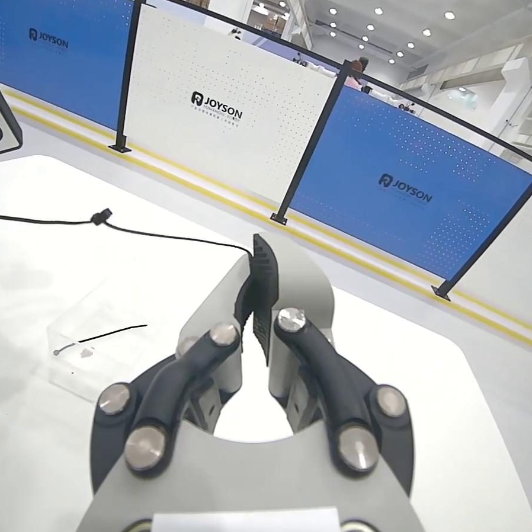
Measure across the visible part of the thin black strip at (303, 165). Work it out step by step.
Physical size ≈ 101.1 cm
Opposite edges: (277, 221), (349, 68)
Apparent size = √((349 - 277)² + (221 - 68)²) = 169 px
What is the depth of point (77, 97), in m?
1.873
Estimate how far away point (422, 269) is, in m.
2.077
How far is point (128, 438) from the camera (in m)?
0.061
